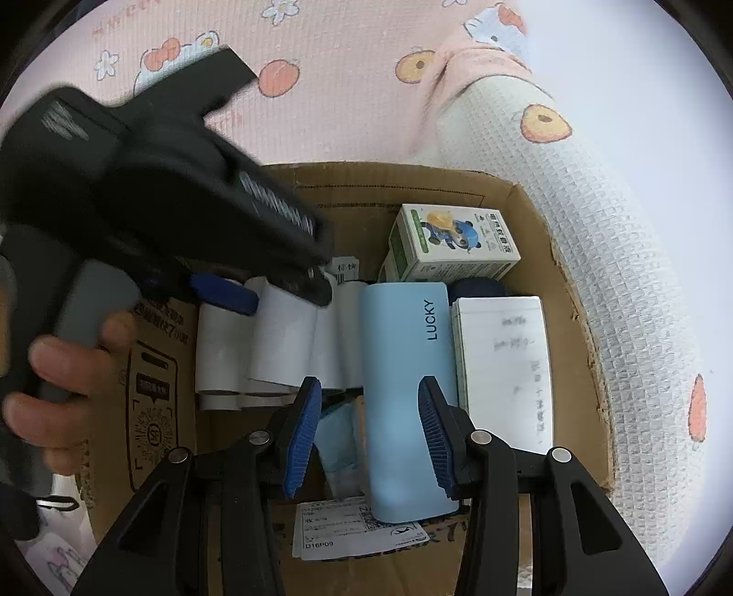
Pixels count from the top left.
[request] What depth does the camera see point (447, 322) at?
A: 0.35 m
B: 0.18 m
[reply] B
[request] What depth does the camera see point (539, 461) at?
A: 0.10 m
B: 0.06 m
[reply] B
